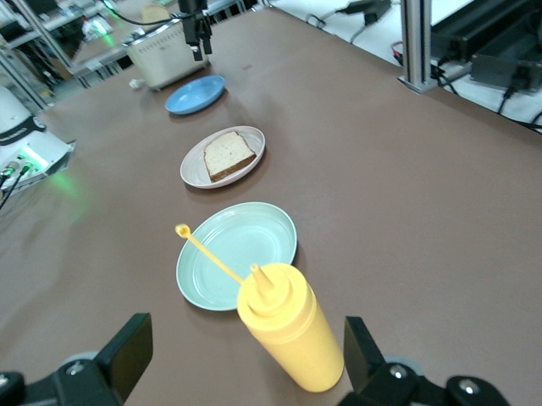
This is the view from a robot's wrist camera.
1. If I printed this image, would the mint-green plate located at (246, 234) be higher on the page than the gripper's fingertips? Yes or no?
yes
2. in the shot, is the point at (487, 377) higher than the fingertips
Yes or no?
no
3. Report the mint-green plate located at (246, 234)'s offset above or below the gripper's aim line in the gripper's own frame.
down: 3.4 cm
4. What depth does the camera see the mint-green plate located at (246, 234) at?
54.3 cm
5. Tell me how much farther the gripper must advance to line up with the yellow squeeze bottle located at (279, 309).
7.5 cm
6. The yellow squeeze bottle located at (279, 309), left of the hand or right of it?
right
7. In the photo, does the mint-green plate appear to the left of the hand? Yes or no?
yes
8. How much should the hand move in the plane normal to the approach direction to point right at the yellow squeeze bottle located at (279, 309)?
right: 1.7 cm, then down: 2.7 cm
